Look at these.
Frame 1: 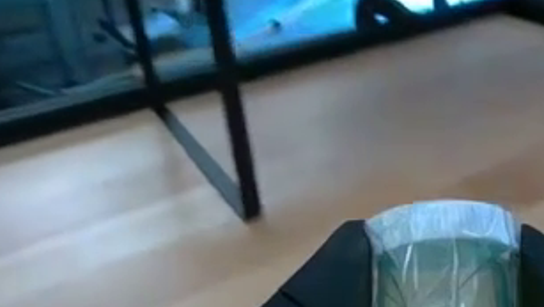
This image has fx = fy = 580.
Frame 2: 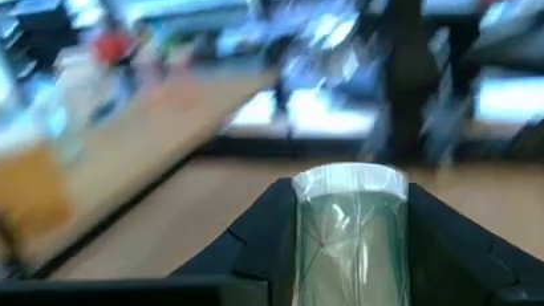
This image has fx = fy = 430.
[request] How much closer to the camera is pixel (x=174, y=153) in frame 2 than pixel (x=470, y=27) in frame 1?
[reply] 18.8 centimeters.
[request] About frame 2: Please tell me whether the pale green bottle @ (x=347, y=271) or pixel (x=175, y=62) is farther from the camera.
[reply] Pixel (x=175, y=62).
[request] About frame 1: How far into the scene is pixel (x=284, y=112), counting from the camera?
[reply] Roughly 46.0 centimeters.
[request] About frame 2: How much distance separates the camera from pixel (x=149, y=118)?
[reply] Roughly 50.1 centimeters.
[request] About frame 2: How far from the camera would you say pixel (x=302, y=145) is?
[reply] Roughly 66.2 centimeters.
